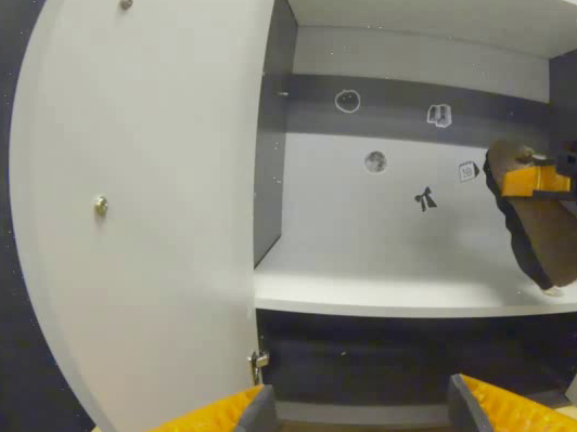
> Which one's further back, the shelf @ <404, 290> or the surface at <159, 391>?
The shelf @ <404, 290>
> Estimate depth: the surface at <500, 402>.
About 96 mm
> Is the surface at <202, 369> or the surface at <527, 28> the nearer one?
The surface at <202, 369>
